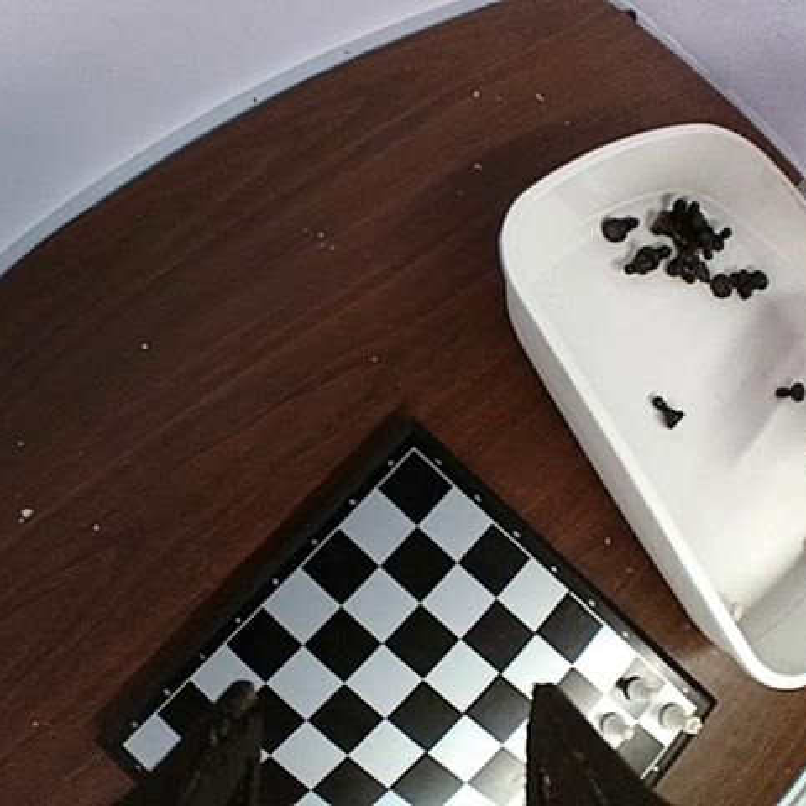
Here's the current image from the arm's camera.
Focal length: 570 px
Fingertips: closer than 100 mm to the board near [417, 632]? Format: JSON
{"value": false}
